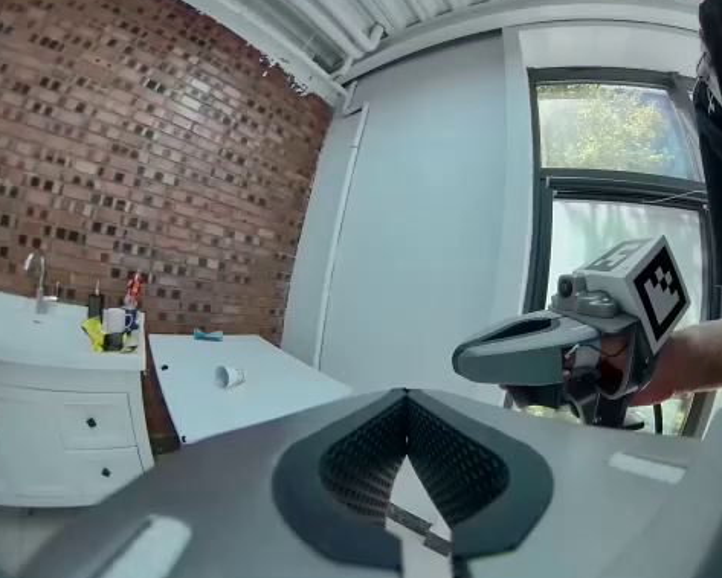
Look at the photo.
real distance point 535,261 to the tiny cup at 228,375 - 4.0 feet
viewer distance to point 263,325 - 4.9 feet
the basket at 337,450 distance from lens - can't see any basket
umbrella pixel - not visible
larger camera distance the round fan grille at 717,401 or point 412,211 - not in frame
